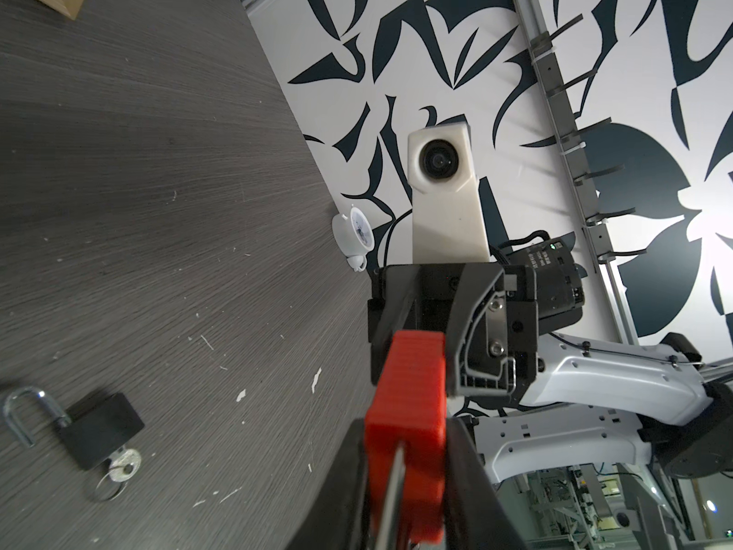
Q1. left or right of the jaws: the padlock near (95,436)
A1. left

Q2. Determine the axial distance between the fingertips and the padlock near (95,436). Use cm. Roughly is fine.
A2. 6cm

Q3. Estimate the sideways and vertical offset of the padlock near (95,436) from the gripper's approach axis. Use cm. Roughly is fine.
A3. 18cm left; 8cm down

